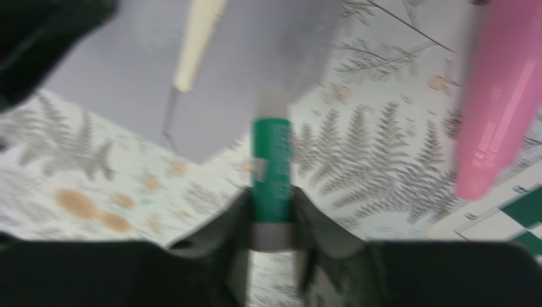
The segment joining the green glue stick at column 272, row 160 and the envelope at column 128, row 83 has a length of 0.131 m.
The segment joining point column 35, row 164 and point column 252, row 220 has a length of 0.243 m.
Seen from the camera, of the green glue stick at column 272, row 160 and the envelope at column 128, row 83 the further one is the envelope.
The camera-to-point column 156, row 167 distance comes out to 0.234 m.
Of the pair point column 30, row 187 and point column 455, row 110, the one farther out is point column 30, row 187.
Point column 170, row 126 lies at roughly 0.208 m from the camera.
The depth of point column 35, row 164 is 0.250 m.
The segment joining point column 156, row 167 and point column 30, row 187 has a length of 0.146 m.
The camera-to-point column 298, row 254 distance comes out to 0.105 m.
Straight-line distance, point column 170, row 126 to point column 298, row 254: 0.147 m.
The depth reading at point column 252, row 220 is 0.127 m.
